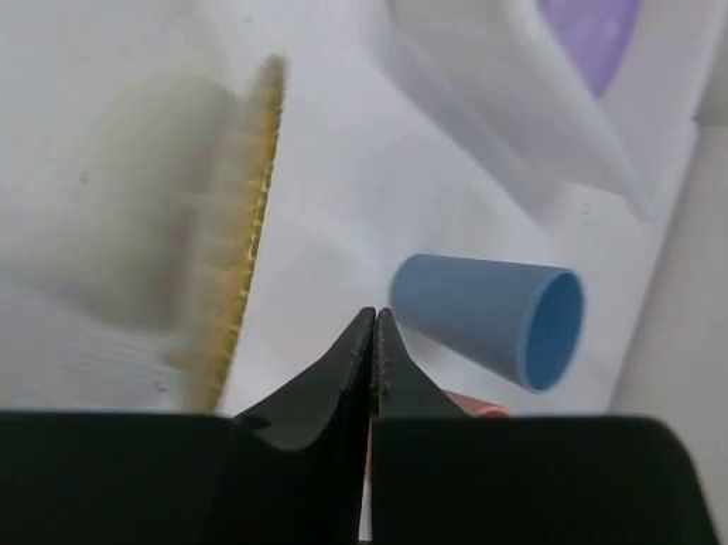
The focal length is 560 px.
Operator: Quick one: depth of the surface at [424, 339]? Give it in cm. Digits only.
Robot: 48.0
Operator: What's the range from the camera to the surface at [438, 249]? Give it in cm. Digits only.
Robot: 46.8
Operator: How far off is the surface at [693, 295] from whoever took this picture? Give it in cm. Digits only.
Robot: 83.4
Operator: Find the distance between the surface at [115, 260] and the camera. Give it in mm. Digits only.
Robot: 288
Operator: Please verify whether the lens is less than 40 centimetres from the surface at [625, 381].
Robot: no
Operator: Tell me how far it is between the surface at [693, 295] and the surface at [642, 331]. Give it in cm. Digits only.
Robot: 9.4
